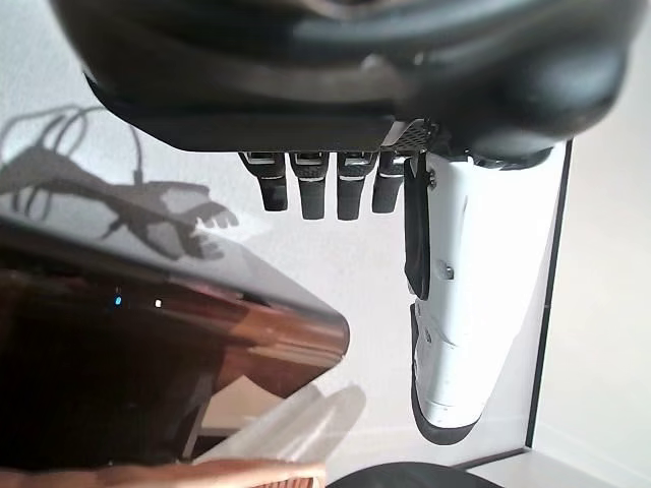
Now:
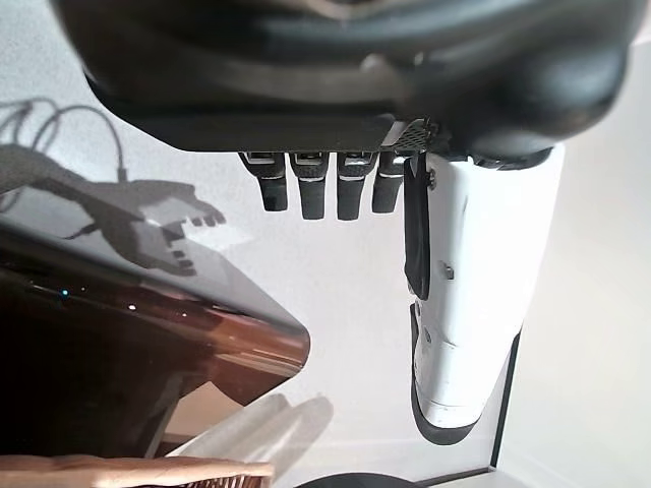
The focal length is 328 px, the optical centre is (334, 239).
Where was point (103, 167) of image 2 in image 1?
[120, 165]
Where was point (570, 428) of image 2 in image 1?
[609, 405]
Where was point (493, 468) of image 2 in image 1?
[529, 448]
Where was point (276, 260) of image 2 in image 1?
[298, 250]
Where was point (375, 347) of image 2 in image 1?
[404, 332]
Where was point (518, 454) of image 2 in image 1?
[555, 434]
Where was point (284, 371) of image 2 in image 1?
[323, 362]
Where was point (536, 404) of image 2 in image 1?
[572, 382]
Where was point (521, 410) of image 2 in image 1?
[556, 389]
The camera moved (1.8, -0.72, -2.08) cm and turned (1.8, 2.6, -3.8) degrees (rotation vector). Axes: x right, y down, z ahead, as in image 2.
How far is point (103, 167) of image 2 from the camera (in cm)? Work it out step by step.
Same point in image 1: (120, 165)
Lens distortion: small
With the camera's turn undone = (120, 165) rotated by (-1.8, -2.6, 3.8) degrees = (105, 159)
Parallax in y = 159 − 167 = -8 px, too small to triangulate
Depth by eye ≈ 50.2 cm
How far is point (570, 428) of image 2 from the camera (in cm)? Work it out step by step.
Same point in image 1: (609, 405)
Lens distortion: small
With the camera's turn undone = (609, 405) rotated by (-1.8, -2.6, 3.8) degrees = (577, 429)
Parallax in x = 577 − 570 = 7 px, too small to triangulate
Depth by eye ≈ 120.1 cm
